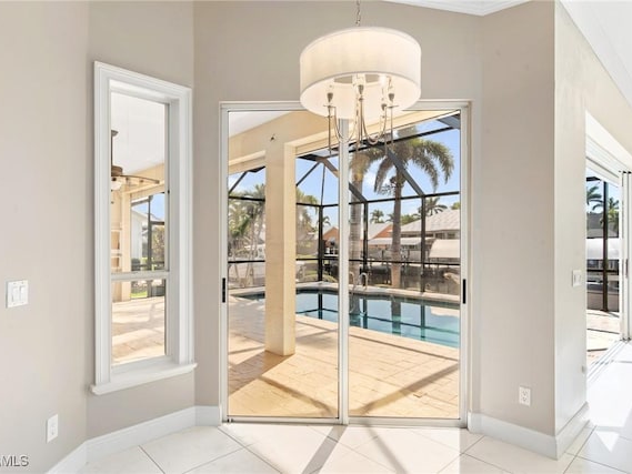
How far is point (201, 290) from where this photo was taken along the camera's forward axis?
114 inches

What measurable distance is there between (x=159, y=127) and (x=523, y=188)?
8.55 feet

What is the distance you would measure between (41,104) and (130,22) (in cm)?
92

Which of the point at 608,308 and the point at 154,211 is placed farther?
the point at 608,308

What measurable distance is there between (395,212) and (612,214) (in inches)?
214

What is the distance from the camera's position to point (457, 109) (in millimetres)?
2969

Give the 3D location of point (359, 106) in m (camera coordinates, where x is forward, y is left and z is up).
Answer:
(1.74, -0.19, 0.58)

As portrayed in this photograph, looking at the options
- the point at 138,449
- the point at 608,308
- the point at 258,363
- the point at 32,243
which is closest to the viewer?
the point at 32,243

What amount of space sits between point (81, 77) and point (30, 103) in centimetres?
46

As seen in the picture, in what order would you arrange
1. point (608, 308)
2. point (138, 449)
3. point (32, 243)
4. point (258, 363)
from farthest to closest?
1. point (608, 308)
2. point (258, 363)
3. point (138, 449)
4. point (32, 243)

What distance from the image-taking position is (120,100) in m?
2.66

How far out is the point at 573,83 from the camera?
2.89 meters

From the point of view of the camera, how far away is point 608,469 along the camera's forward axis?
7.92ft

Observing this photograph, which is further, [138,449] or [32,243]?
[138,449]

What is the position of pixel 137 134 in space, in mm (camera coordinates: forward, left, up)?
(2741, 1268, 724)

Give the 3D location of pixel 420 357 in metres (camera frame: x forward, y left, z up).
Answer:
(3.06, -0.81, -0.94)

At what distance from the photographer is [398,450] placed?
2.60 meters

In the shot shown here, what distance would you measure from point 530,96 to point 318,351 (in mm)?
2360

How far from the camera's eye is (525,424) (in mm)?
2662

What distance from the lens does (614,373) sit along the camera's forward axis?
422cm

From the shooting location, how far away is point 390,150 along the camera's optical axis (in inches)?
117

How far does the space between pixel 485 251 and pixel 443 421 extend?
1.31m
